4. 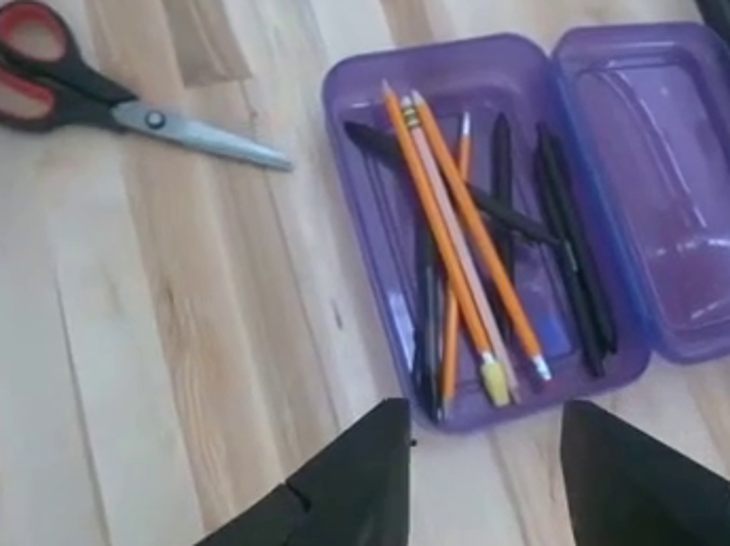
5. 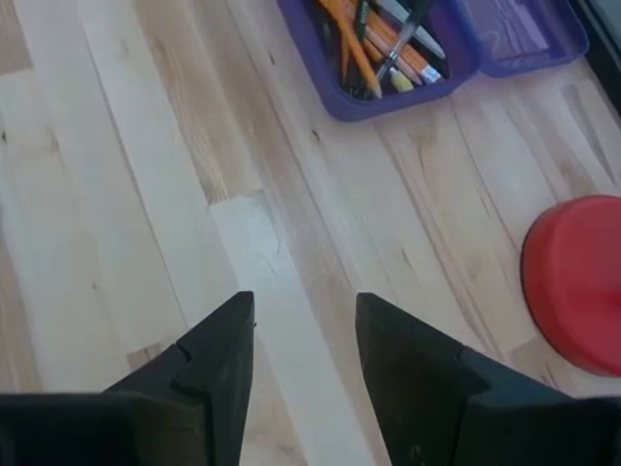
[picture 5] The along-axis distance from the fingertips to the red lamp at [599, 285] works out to 19 centimeters.
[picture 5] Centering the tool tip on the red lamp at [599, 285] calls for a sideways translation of 25 centimeters to the right.
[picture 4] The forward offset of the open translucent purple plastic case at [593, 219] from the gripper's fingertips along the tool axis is 30 centimeters.
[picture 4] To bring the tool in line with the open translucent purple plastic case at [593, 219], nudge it right.
